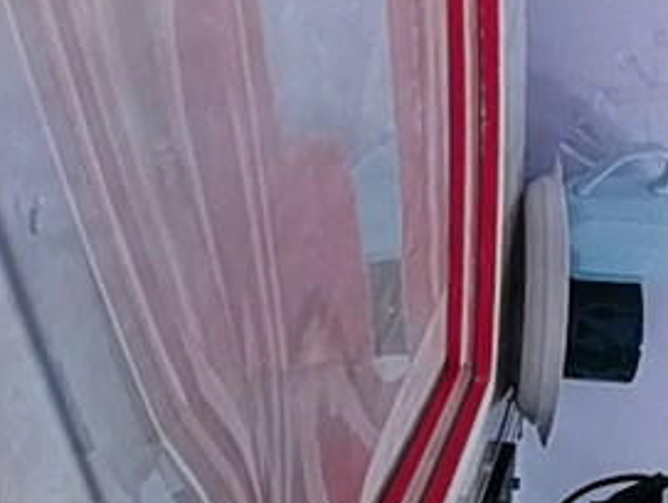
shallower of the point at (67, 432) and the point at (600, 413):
The point at (67, 432).
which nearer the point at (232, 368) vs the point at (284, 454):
The point at (232, 368).
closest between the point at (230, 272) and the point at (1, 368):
The point at (1, 368).
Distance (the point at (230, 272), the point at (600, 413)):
653 millimeters.
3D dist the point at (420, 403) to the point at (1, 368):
254 millimeters.
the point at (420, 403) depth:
340 millimeters.
